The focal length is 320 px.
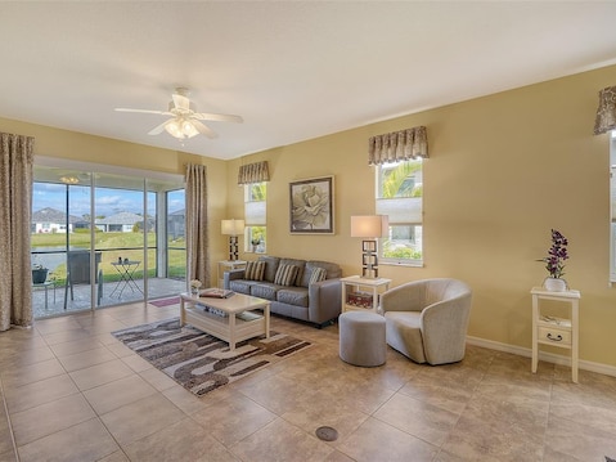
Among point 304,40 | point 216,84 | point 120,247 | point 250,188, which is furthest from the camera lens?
point 250,188

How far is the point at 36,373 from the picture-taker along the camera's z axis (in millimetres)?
2777

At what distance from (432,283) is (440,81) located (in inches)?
87.1

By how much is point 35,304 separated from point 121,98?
361 cm

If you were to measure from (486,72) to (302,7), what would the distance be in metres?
2.09

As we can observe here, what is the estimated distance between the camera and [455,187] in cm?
409

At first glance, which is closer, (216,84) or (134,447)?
(134,447)

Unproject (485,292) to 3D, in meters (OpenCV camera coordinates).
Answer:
(2.03, 0.72, 3.94)

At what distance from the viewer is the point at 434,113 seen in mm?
4207

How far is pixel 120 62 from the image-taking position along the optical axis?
2733 mm

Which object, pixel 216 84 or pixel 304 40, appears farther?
pixel 216 84

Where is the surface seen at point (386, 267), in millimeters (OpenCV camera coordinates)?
(1069, 507, 4625)

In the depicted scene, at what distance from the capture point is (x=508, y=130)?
3760mm

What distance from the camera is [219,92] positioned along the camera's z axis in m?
3.43

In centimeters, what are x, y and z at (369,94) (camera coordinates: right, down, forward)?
(68, -156, 374)

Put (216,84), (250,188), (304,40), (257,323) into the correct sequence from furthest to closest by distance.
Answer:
(250,188) → (257,323) → (216,84) → (304,40)

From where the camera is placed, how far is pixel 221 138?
17.3 feet

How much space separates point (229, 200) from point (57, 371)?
4600 millimetres

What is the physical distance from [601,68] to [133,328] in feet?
19.4

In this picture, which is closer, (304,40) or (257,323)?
(304,40)

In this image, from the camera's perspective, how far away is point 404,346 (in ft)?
11.4

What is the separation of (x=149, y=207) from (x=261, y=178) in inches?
86.4

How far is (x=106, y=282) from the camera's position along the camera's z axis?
522 cm
